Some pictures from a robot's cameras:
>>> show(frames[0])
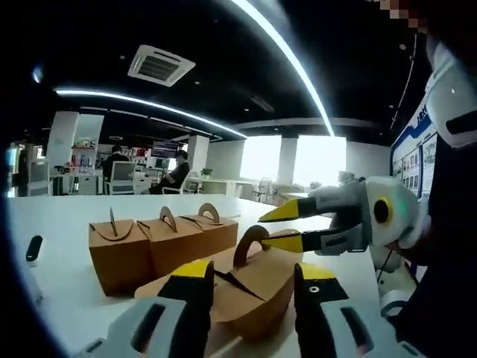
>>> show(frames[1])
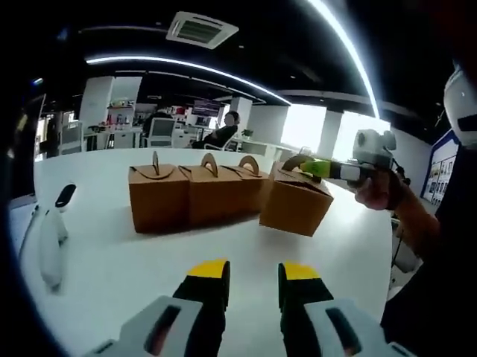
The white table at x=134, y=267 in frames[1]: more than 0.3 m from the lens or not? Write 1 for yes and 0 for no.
0

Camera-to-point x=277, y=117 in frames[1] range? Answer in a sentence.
The camera's distance to point x=277, y=117 in frames[1] comes out to 5.252 m.

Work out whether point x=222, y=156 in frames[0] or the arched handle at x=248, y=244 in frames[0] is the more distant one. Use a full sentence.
Ranking point x=222, y=156 in frames[0] and the arched handle at x=248, y=244 in frames[0] by depth, the farther comes out as point x=222, y=156 in frames[0].

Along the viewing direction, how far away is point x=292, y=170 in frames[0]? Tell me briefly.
Point x=292, y=170 in frames[0] sits 4.571 m from the camera.

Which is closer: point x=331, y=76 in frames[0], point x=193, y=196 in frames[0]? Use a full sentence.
Of point x=331, y=76 in frames[0] and point x=193, y=196 in frames[0], the shallower in depth is point x=193, y=196 in frames[0].

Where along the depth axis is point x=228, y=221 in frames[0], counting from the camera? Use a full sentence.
Point x=228, y=221 in frames[0] lies at roughly 0.336 m from the camera.

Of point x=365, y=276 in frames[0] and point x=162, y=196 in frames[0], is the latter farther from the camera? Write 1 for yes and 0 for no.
1

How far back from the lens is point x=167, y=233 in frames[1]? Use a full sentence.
Relative to the camera, point x=167, y=233 in frames[1] sits at a depth of 0.219 m.

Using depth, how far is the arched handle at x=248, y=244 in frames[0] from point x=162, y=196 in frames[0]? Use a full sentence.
The distance of the arched handle at x=248, y=244 in frames[0] from point x=162, y=196 in frames[0] is about 0.922 m.

